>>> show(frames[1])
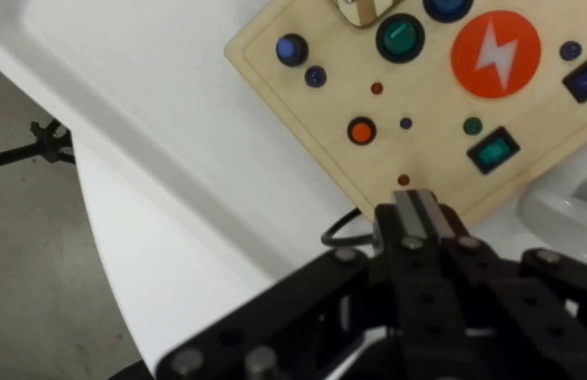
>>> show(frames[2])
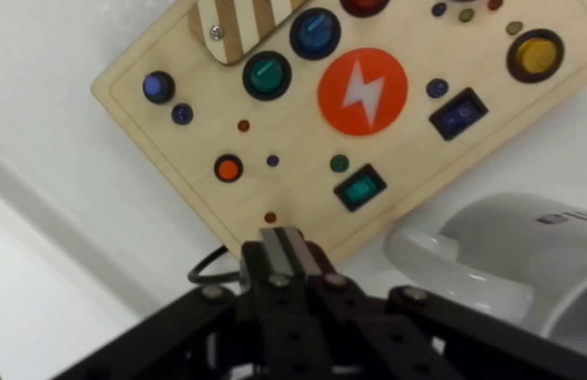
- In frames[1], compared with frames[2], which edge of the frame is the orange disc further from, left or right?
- left
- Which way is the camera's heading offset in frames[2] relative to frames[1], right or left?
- right
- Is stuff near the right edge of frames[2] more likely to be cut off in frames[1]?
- yes
